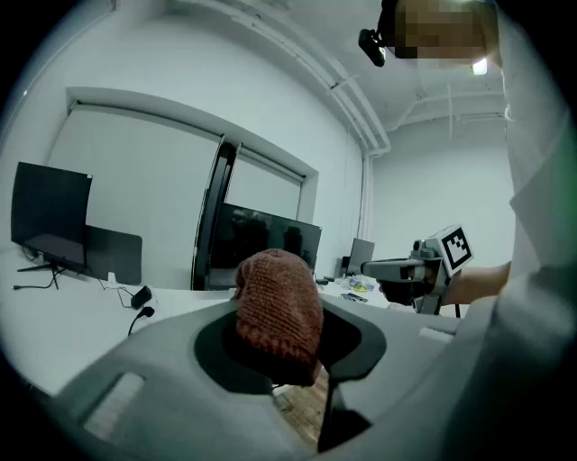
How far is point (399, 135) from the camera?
1719 mm

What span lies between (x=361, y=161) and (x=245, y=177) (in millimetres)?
1965

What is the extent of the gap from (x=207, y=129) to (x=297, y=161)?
756mm

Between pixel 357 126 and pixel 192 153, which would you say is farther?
pixel 357 126

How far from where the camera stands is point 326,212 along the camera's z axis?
53.09 inches

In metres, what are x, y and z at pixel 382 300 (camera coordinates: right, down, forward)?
(0.733, 0.564, 0.857)

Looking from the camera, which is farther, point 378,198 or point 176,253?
point 378,198

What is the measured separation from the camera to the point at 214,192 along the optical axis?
897mm

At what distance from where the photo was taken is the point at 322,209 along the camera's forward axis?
1298mm

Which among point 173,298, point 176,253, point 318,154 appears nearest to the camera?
point 173,298

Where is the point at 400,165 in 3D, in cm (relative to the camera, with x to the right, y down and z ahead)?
(184.6, -103.9, 173.3)

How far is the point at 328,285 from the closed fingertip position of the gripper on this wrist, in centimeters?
115.0

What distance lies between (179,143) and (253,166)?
57.3cm

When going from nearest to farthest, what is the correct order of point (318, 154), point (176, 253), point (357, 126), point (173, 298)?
point (173, 298)
point (176, 253)
point (318, 154)
point (357, 126)

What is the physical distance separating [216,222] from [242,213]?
0.378ft

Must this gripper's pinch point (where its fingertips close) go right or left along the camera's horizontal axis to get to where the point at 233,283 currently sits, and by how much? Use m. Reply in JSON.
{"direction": "left", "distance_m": 0.260}

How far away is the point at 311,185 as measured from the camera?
128.9 cm

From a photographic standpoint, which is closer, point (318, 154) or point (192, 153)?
point (192, 153)

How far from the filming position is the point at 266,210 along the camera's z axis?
1.146 m

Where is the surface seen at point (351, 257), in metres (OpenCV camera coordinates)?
(0.643, 0.307, 1.300)

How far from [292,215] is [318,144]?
791 mm

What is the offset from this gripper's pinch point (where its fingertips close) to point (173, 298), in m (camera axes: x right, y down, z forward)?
(-0.530, 0.268, 0.355)

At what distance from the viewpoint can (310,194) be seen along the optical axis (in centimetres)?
127.9

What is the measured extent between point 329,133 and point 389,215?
150.4 centimetres

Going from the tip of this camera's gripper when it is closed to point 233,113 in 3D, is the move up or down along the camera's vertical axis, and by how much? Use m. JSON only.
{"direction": "up", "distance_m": 0.811}

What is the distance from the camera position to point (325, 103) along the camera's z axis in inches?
52.69

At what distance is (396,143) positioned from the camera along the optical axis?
1778mm
